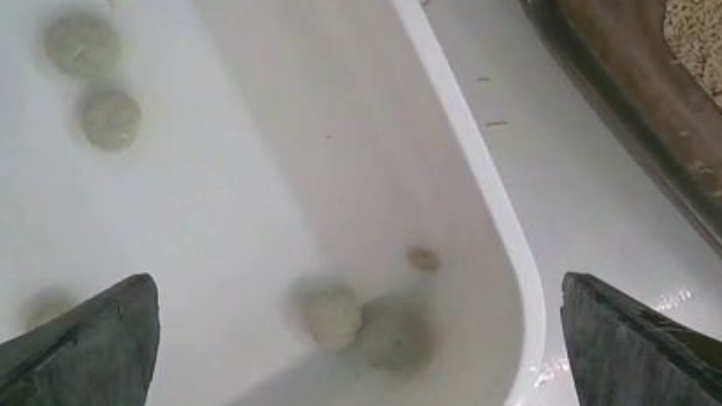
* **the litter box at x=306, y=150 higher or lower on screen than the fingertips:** higher
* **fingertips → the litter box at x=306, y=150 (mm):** 211
